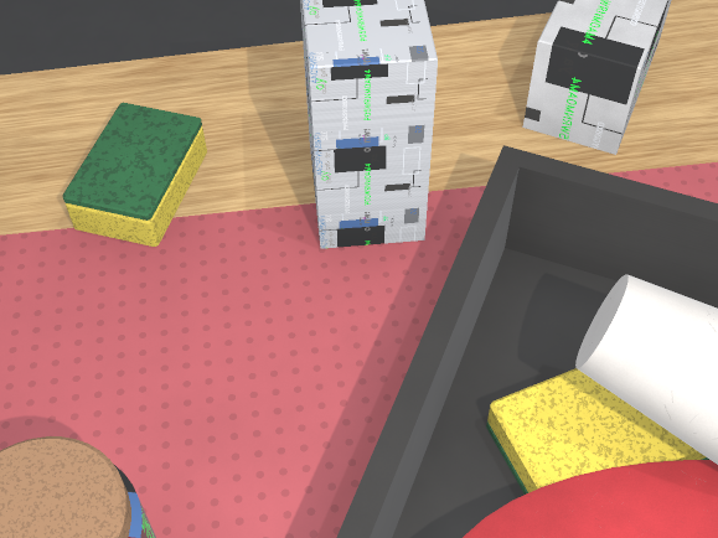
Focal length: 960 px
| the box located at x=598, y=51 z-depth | 599 mm |
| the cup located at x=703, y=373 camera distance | 418 mm |
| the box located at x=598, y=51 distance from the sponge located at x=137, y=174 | 295 mm |
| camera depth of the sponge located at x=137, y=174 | 595 mm |
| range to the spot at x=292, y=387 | 538 mm |
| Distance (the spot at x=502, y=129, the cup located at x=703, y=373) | 290 mm |
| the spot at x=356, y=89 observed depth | 498 mm |
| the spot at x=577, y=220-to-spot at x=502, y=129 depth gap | 113 mm |
